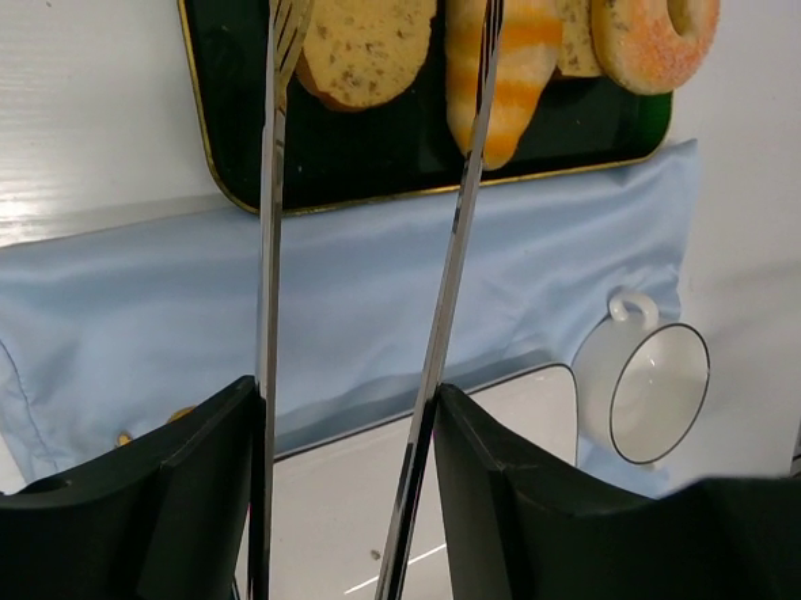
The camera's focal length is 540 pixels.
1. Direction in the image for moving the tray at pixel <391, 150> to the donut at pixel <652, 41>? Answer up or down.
up
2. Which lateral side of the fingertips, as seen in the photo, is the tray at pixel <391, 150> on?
right
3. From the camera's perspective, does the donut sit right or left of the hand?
right
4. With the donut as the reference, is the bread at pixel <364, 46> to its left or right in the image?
left
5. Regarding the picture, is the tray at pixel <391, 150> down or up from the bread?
down
